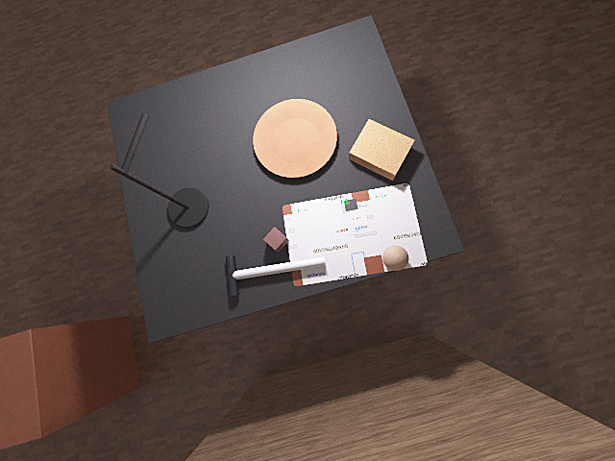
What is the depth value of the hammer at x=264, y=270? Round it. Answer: It's about 34 in away.
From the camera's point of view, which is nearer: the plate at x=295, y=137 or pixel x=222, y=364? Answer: The plate at x=295, y=137 sits closer.
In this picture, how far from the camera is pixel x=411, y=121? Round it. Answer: Around 36 in.
